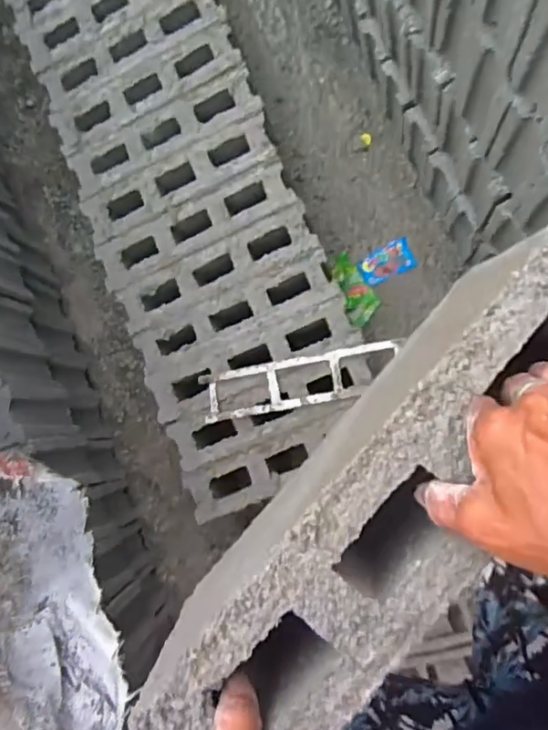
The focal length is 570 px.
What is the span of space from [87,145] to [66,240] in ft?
1.069

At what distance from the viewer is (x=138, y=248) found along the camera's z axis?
1143 millimetres

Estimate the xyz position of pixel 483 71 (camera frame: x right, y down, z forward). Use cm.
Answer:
(27.2, -38.0, 74.1)

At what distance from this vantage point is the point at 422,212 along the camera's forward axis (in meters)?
1.290

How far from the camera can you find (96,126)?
3.890 feet

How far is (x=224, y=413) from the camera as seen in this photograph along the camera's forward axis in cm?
105.7

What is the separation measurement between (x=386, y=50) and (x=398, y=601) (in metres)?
1.101

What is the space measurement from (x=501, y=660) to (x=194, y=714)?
404 mm

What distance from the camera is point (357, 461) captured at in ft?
1.085

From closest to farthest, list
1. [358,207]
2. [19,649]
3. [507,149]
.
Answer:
[19,649] → [507,149] → [358,207]

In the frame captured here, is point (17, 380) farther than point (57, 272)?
No

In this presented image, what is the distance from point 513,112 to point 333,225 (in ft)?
2.084

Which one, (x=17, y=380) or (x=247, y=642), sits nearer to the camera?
(x=247, y=642)

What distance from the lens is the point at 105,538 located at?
3.250ft

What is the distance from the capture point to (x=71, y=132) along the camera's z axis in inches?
46.83

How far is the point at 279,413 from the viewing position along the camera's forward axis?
105.0 centimetres

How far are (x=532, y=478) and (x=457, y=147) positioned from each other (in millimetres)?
849

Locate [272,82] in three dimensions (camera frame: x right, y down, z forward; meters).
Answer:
(-0.004, -0.687, 1.393)

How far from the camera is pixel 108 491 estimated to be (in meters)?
1.195

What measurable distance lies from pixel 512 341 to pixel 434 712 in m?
0.458

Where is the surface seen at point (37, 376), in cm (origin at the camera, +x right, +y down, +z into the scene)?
(-44.3, 2.2, 107.6)

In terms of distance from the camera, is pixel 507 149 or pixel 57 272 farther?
pixel 57 272

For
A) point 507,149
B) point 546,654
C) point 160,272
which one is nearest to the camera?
point 546,654
